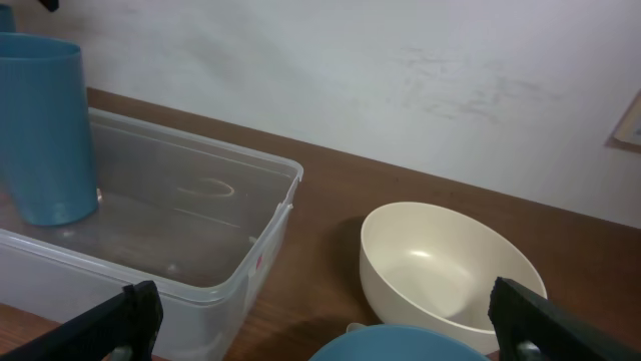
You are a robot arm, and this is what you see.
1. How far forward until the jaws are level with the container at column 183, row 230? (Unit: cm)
23.5 centimetres
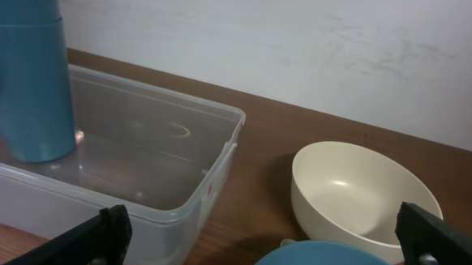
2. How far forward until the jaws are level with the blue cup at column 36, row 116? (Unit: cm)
19.8 centimetres
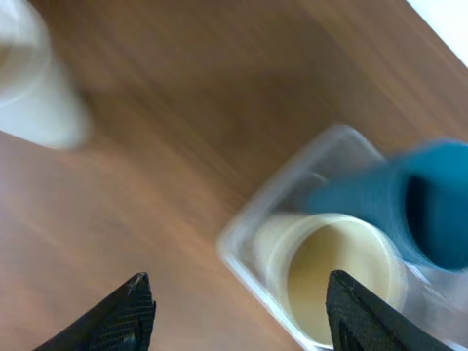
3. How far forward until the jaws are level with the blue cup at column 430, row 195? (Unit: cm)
14.4 centimetres
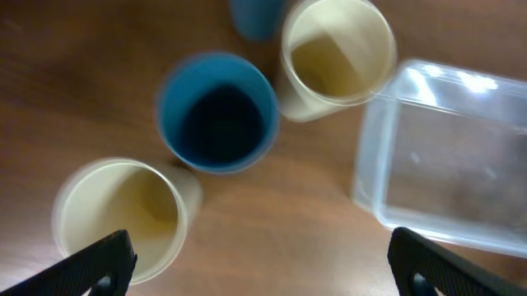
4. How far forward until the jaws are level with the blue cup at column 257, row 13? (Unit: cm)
35.4 centimetres
